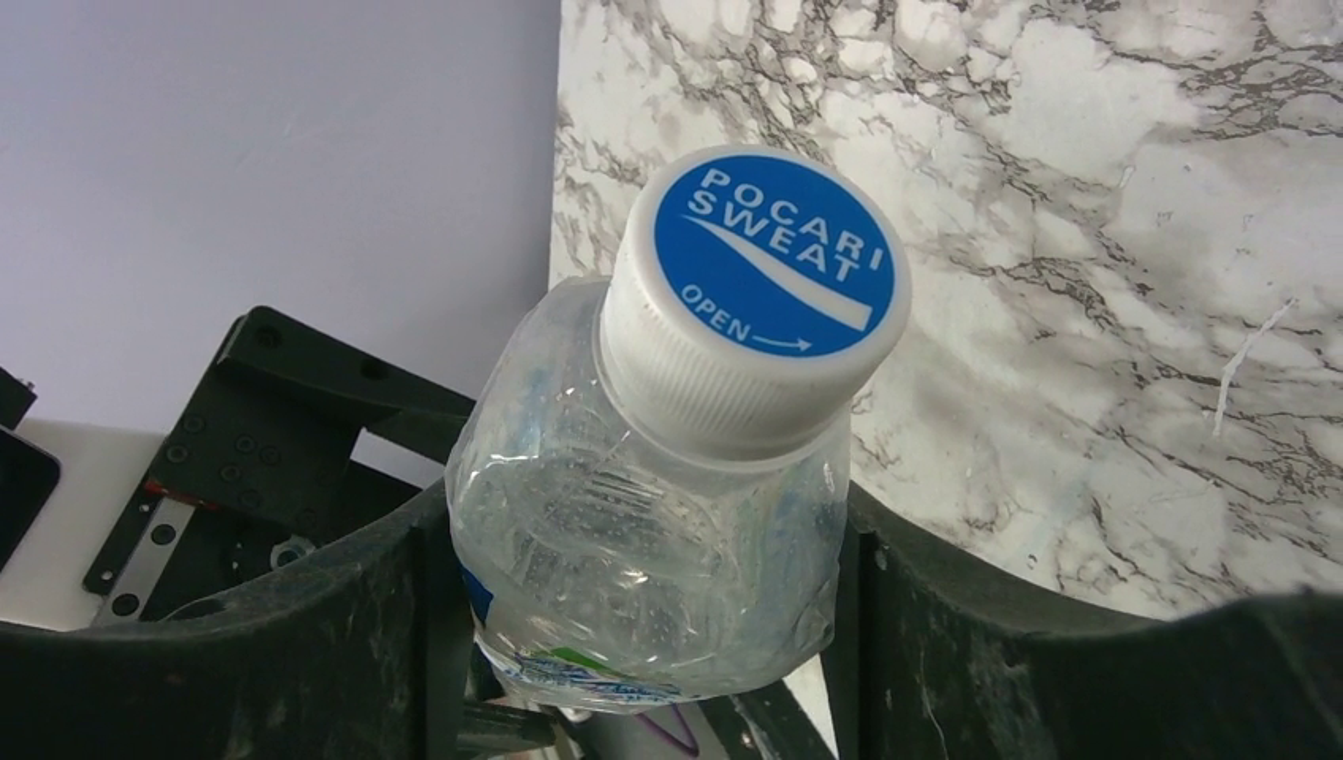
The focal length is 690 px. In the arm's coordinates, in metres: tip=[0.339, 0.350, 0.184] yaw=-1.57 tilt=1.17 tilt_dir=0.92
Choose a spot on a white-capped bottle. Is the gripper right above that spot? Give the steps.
White-capped bottle: pixel (650, 459)
Spot straight below the gripper: (1099, 372)
Gap right in the picture ~ 0.048 m (measured parallel to the ground, though from here the point appears left of the landing spot)
Gap up in the picture ~ 0.024 m (measured parallel to the ground, though from here the point appears below the landing spot)
Picture right, in the arm's axes = (cos(yaw), sin(yaw)) = (cos(-1.57), sin(-1.57)) = (0.001, -1.000)
Picture up, in the arm's axes = (-sin(yaw), cos(yaw)) = (1.000, 0.001)
Move = gap right * picture right + gap up * picture up = 0.048 * (0.001, -1.000) + 0.024 * (1.000, 0.001) = (0.024, -0.048) m
Target = tip + move = (0.339, 0.350) + (0.024, -0.048) = (0.363, 0.302) m
Length of the move = sqrt(0.024**2 + (-0.048)**2) = 0.054 m
Lined up (within 0.02 m)? 0.054 >= 0.02, so no
